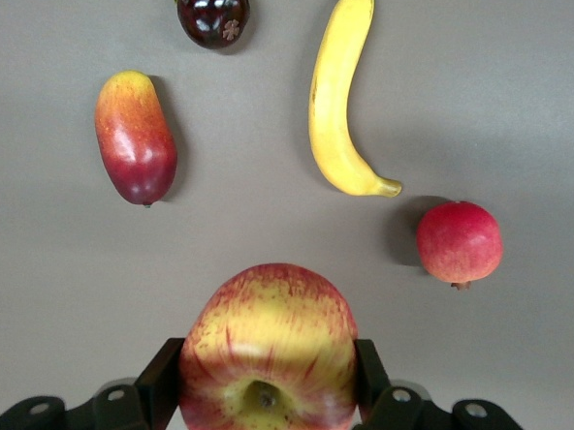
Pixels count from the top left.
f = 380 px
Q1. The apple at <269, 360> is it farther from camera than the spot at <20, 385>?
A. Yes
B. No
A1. B. No

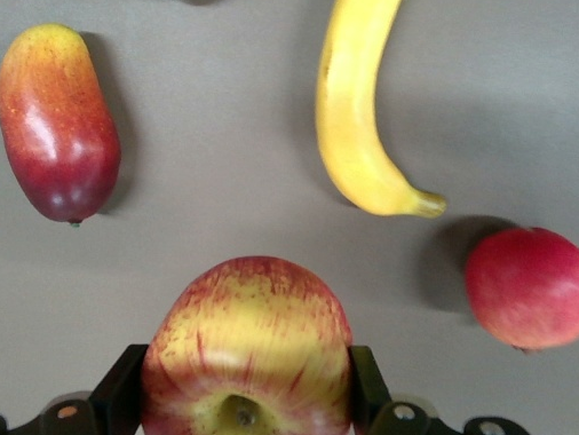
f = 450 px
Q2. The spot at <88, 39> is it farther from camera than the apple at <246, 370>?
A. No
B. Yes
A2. B. Yes

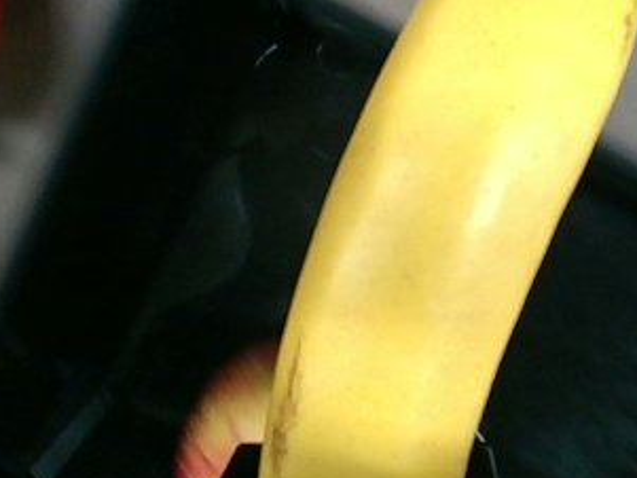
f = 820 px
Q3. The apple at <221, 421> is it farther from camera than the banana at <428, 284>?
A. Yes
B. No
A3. A. Yes

